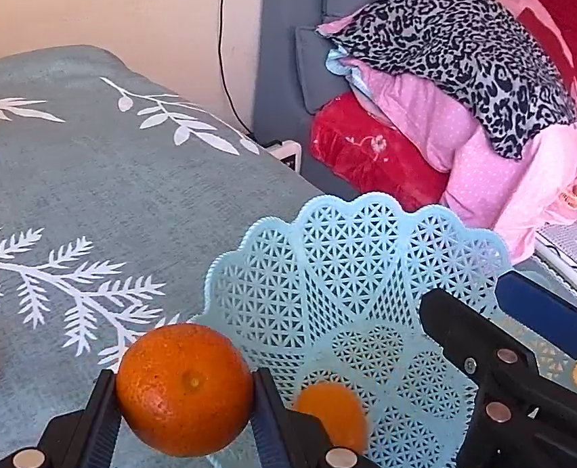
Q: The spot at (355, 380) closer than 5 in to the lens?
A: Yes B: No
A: B
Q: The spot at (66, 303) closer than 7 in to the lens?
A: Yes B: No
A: B
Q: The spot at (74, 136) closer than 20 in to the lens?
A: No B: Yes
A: B
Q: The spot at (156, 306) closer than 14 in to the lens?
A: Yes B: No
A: A
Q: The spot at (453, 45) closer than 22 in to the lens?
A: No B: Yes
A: A
